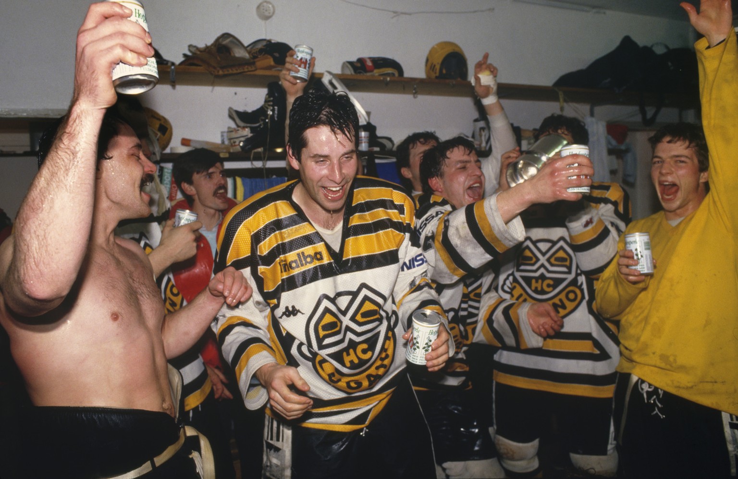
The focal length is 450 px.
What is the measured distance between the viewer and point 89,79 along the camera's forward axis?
1.02 metres

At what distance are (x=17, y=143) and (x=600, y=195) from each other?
4.46 metres

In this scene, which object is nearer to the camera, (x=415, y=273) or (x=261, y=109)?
(x=415, y=273)

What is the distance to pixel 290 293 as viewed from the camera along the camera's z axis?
5.99 feet

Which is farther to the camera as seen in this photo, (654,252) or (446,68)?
(446,68)

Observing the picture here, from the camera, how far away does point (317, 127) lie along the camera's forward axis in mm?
1867

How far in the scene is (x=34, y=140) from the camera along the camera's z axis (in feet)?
12.1

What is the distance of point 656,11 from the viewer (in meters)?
6.16

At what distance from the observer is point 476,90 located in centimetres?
346

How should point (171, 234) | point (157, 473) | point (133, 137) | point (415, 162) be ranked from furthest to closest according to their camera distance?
point (415, 162) → point (171, 234) → point (133, 137) → point (157, 473)

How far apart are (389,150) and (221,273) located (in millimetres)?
2936

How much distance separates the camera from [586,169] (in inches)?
64.6

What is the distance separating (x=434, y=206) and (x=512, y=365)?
1.20m

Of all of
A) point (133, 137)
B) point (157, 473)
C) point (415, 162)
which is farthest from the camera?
point (415, 162)

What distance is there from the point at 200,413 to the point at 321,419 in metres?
1.11

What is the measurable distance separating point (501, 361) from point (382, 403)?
125 cm

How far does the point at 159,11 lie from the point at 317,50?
1.49m

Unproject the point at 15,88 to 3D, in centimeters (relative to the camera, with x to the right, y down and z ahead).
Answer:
(-293, -125, 372)

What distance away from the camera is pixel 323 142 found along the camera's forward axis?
185cm

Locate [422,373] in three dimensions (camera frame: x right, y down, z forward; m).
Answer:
(0.31, 0.77, 2.58)

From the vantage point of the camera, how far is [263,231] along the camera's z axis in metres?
1.86

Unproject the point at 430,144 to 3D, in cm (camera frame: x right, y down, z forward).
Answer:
(50, -76, 362)

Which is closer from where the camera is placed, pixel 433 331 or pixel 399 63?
pixel 433 331
